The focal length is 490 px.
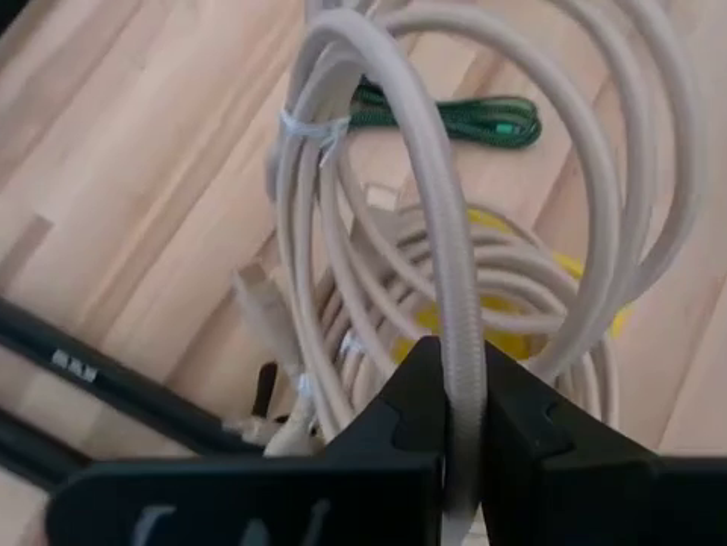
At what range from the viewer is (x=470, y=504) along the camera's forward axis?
82mm

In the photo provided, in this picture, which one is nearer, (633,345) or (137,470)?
(137,470)

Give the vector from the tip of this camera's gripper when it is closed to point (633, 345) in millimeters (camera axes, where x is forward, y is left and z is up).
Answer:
(209, -163, -29)

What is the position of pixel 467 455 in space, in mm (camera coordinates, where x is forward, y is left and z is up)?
(81, -18, -31)

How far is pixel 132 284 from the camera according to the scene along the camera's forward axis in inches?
13.20

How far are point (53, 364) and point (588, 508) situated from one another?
0.334m

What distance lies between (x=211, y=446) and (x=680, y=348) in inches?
12.24

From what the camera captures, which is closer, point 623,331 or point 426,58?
point 623,331

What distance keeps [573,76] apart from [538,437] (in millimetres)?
361

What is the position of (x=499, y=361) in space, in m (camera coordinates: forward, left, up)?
(0.089, -0.025, -0.016)

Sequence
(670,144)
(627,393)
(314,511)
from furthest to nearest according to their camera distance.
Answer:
(670,144) > (627,393) > (314,511)

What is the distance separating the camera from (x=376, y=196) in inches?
13.43

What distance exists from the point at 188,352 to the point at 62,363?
0.226 ft

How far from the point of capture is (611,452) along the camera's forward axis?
0.187ft

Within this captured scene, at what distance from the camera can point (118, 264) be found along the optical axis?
33.8 cm

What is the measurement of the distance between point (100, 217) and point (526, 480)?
1.144ft

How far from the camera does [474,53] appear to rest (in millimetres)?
356

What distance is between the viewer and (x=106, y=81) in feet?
1.184

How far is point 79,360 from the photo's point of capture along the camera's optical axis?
309 millimetres

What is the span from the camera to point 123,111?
0.357 metres

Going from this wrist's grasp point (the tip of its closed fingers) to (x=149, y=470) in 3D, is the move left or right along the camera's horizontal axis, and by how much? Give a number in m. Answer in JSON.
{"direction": "left", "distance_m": 0.036}

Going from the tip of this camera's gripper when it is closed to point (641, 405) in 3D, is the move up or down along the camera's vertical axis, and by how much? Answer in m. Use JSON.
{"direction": "down", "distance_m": 0.069}

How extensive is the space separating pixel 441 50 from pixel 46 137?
282 mm

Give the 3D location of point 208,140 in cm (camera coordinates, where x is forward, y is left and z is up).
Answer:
(35.1, 10.6, 9.2)

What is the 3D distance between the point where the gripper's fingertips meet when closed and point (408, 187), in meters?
0.247

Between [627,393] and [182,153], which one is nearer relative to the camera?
[627,393]

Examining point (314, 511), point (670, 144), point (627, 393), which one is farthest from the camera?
point (670, 144)
